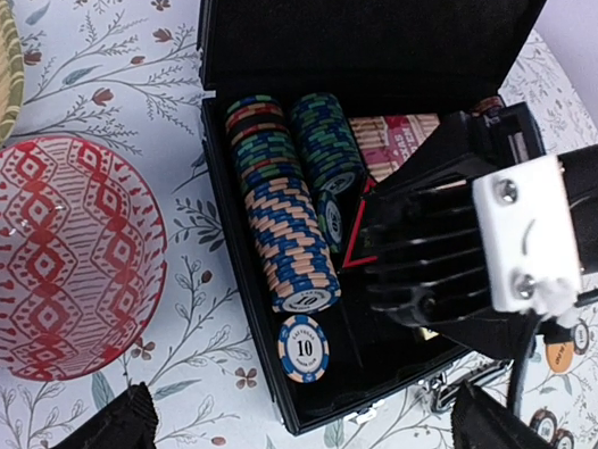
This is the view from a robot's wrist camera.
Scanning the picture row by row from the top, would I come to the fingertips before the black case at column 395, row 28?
No.
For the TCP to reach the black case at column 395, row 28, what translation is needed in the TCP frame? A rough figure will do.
Right by 7 cm; up by 10 cm; forward by 23 cm.
